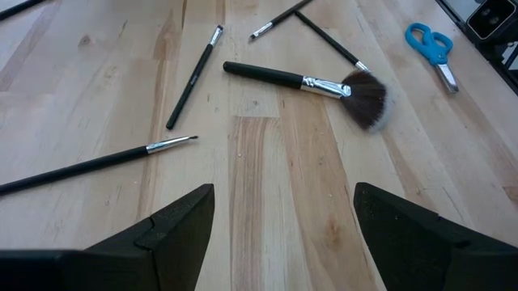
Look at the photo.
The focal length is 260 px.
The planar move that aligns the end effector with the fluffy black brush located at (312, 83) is 0.033 m right and 0.031 m up.
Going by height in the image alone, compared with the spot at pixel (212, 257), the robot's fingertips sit higher.
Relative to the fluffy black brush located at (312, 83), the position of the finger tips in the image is lower.
